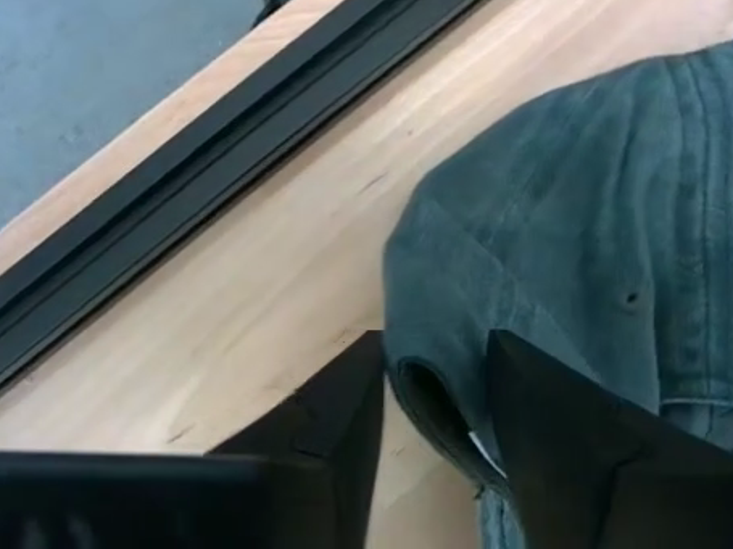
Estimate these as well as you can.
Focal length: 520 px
Which way is the cloth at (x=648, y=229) from the gripper, left or right? Reply in plain English.
=> Should be right.
How much more must the gripper move forward for its fingers to be level with the cloth? Reply in plain English.
=> The cloth: 0.034 m.
